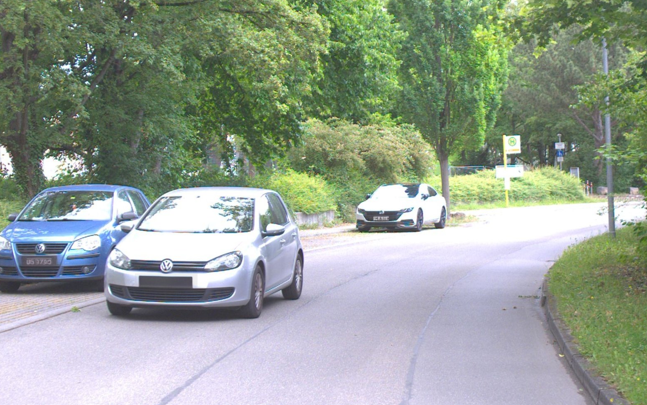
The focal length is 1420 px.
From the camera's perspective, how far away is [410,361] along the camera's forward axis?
1259 cm

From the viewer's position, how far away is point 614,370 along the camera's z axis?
1061 cm

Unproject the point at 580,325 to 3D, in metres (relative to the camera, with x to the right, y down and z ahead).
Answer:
(2.57, 1.21, 14.22)

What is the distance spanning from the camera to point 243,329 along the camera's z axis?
1514cm

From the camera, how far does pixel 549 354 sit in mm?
13106

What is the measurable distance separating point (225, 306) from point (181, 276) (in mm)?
604

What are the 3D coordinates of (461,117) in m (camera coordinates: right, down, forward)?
(4.68, -2.88, 48.49)

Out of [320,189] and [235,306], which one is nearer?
[235,306]

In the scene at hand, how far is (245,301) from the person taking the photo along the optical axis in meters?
16.0

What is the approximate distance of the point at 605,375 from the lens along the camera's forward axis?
10.8m

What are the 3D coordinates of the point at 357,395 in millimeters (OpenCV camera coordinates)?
(254, 1412, 10476)

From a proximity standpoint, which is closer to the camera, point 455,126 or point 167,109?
point 167,109

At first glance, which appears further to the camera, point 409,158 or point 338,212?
point 409,158

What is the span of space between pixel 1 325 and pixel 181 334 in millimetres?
2032

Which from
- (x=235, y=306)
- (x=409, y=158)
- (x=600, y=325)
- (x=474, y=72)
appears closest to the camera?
(x=600, y=325)

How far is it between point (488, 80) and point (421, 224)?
786 centimetres

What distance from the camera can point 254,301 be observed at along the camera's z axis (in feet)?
52.7

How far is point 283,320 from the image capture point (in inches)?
637

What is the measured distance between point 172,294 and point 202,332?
4.92ft

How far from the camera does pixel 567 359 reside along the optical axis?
12917 millimetres

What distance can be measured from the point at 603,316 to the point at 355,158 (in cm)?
3361

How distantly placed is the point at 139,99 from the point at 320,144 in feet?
57.5

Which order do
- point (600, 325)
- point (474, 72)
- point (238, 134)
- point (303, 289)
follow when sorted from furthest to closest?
point (474, 72) > point (238, 134) > point (303, 289) > point (600, 325)
